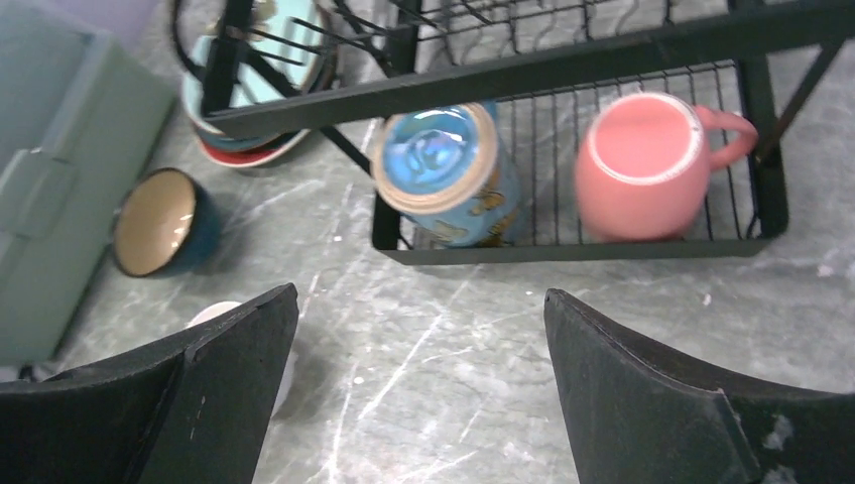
To line up with the gripper, the blue mug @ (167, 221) should be shifted sideways, as seen in the image, to the right.
Carrying the rack @ (551, 55) to the blue mug means a horizontal move to the left in the frame.
In image terms, the vertical direction the blue mug must move to reach the rack @ (551, 55) is up.
toward the blue mug, the camera-relative depth direction for the rack @ (551, 55): farther
